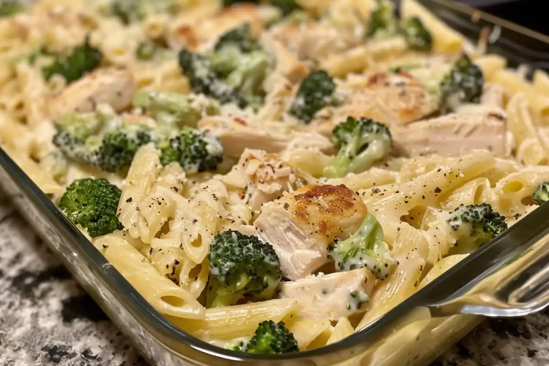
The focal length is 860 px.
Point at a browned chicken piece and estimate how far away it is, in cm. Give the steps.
Pixel: (381, 103)
Edges: (312, 121), (428, 93)
Apparent size = sqrt((428 - 312)^2 + (121 - 93)^2) = 119 px
Actual size: about 6.3 cm
Distance = focal length * actual size / apparent size = 860 * 6.3 / 119 = 45.5 cm
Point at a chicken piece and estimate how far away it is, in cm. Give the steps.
Pixel: (260, 135)
Edges: (198, 129), (330, 142)
Apparent size = sqrt((330 - 198)^2 + (142 - 129)^2) = 133 px
Actual size: about 6.6 cm
Distance = focal length * actual size / apparent size = 860 * 6.6 / 133 = 42.7 cm
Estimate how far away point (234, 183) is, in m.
0.40
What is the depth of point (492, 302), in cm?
32.5
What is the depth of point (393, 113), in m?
0.44
